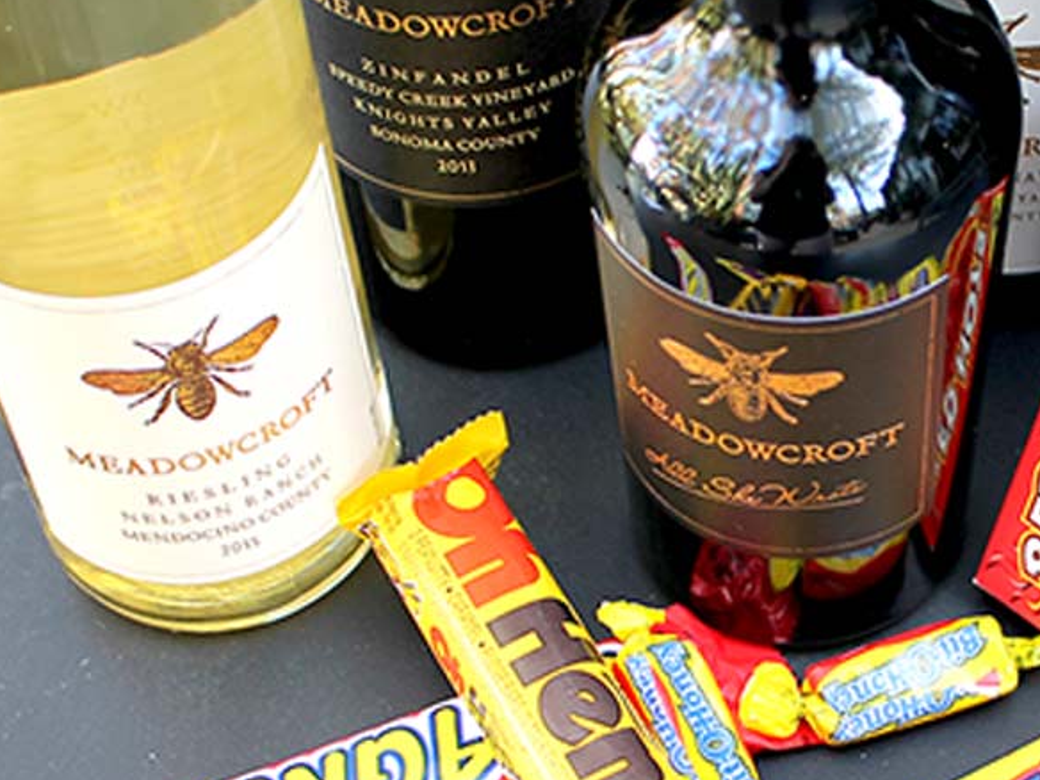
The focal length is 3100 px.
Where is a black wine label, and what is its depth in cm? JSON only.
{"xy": [775, 412], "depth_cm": 53.9}
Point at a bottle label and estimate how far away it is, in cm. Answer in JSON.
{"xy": [193, 403], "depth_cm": 55.1}
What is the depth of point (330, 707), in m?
0.585
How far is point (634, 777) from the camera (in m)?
0.538
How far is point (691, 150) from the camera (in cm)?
51.8
